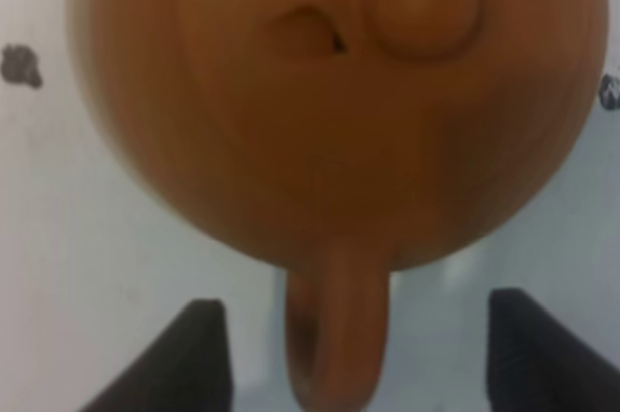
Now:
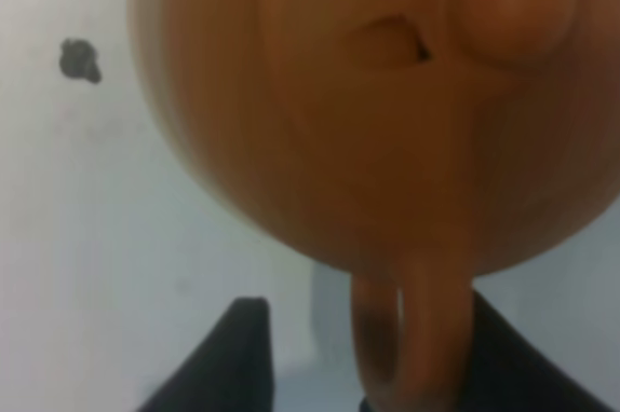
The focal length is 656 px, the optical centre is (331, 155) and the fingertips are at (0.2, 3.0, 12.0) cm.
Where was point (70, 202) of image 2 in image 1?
[13, 208]
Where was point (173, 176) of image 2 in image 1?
[117, 180]
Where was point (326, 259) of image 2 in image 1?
[262, 256]
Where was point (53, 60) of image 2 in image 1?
out of view
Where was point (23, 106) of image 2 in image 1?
out of view
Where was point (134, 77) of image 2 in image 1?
[76, 82]
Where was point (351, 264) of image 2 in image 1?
[283, 260]
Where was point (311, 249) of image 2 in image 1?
[245, 246]
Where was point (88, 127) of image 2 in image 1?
[29, 133]
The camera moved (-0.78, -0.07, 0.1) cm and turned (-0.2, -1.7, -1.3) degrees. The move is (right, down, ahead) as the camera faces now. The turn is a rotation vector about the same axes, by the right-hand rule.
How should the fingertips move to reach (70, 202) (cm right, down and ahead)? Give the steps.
In image 1: (13, 208)
Lens distortion: small
Corrected for the turn = (13, 208) rotated by (0.2, 1.7, 1.3) degrees = (36, 198)
Shift in x = 36 - 70 = -34 px
Pixels from centre = 36 - 331 = -295 px
Depth = (focal length * move right - pixels from centre * move ahead) / shift = (656 * (-0.78) - (-295) * 0.1) / (-34) = (-511.68 - (-29.5)) / (-34) = -482.18 / (-34) = 14.2 cm
Right of the camera = (x - centre x) * depth / focal length = (70 - 331) * 14.2 / 656 = -5.6 cm
Down from the camera = (y - centre y) * depth / focal length = (202 - 155) * 14.2 / 656 = 1.0 cm
From the fingertips = (right, down, depth) - fingertips = (-5.6, 1.0, 14.2) - (0.2, 3.0, 12.0) = (-5.8, -2.0, 2.2) cm
If I closed now, would that point be between the fingertips? no
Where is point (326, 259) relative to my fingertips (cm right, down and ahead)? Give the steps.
In image 1: (262, 256)
Lens distortion: small
Corrected for the turn = (262, 256) rotated by (0.2, 1.7, 1.3) degrees = (279, 252)
Shift in x = 279 - 326 = -47 px
Pixels from centre = 279 - 331 = -52 px
Depth = (focal length * move right - pixels from centre * move ahead) / shift = (656 * (-0.78) - (-52) * 0.1) / (-47) = (-511.68 - (-5.2)) / (-47) = -506.48 / (-47) = 10.8 cm
Right of the camera = (x - centre x) * depth / focal length = (326 - 331) * 10.8 / 656 = -0.1 cm
Down from the camera = (y - centre y) * depth / focal length = (259 - 155) * 10.8 / 656 = 1.7 cm
From the fingertips = (right, down, depth) - fingertips = (-0.1, 1.7, 10.8) - (0.2, 3.0, 12.0) = (-0.3, -1.3, -1.2) cm
If I closed now, would that point be between the fingertips? maybe
